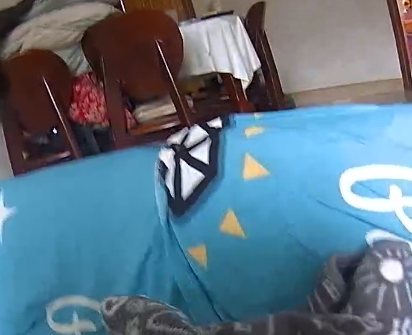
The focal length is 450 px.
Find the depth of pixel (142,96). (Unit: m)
1.59 meters.

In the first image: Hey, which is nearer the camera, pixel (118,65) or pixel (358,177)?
Pixel (358,177).

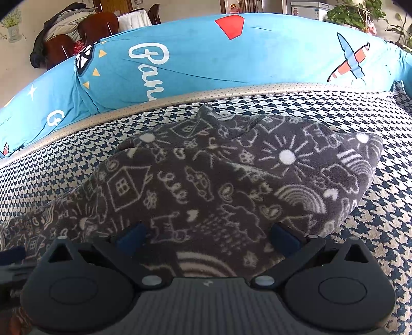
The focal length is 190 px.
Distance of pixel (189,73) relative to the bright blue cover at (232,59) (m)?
0.09 meters.

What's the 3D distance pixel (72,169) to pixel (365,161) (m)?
0.42 meters.

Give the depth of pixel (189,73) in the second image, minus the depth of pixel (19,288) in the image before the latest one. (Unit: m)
-0.06 meters.

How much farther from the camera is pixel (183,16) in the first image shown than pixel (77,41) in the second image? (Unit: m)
2.95 meters.

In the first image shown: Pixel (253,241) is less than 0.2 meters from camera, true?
Nope.

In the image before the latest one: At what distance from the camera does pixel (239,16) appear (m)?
1.82 meters.

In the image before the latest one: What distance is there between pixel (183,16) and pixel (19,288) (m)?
3.86 meters.

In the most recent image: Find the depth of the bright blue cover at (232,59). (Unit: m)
0.32 meters.

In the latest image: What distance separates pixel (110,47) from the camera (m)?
0.30 meters.

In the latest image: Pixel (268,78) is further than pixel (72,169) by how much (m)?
0.07 meters.

